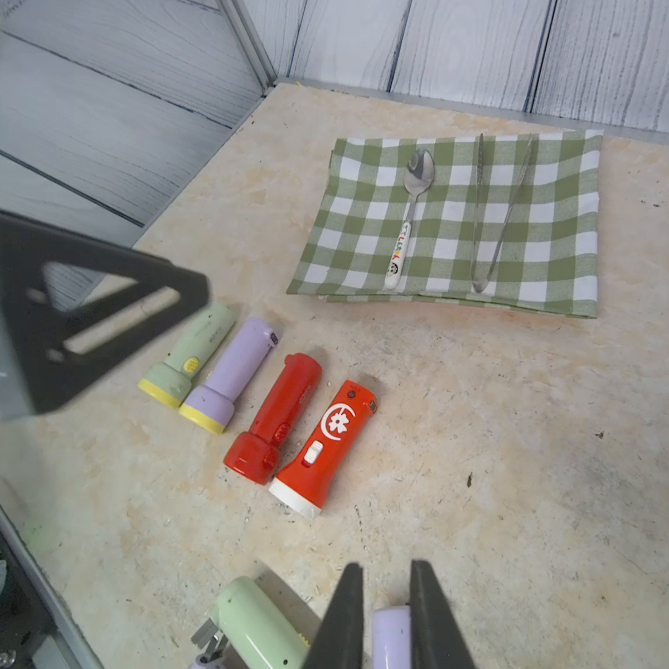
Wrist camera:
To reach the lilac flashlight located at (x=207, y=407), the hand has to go left.
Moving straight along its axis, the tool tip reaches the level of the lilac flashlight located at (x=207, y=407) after 24.2cm.
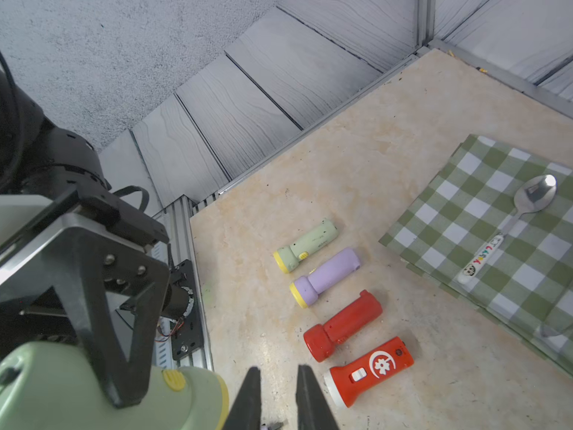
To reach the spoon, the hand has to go right.
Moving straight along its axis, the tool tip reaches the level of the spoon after 25.6cm.
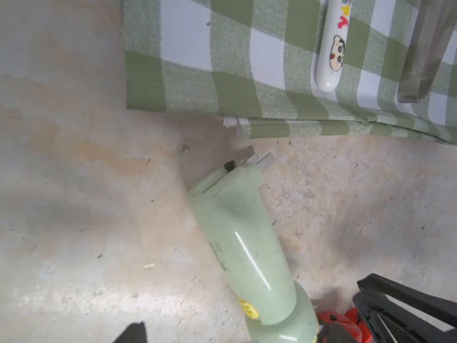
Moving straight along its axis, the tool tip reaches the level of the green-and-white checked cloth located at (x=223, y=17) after 7.1cm.
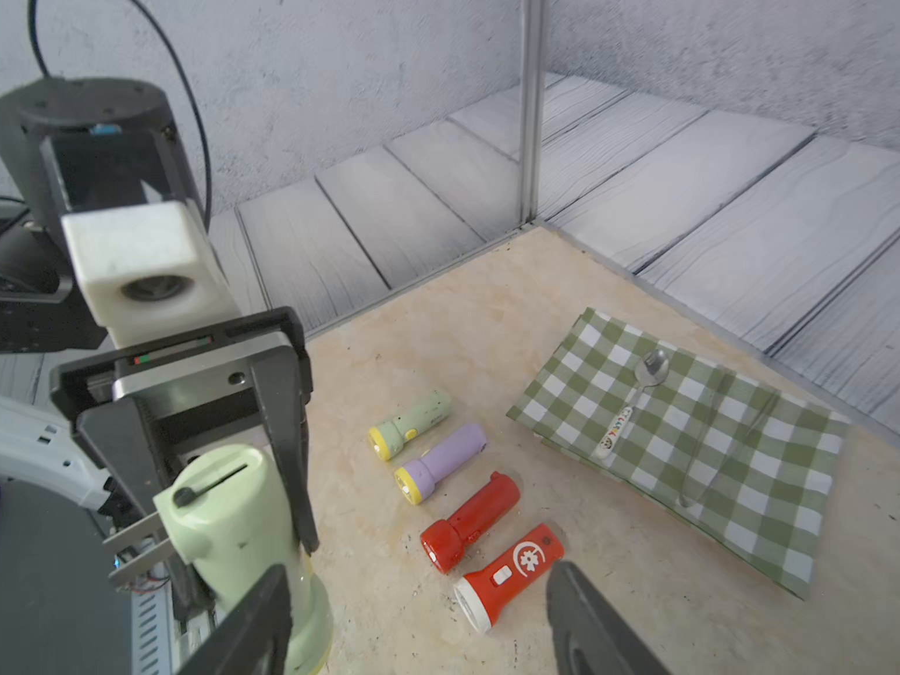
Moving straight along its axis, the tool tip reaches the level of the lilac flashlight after 28.5cm.
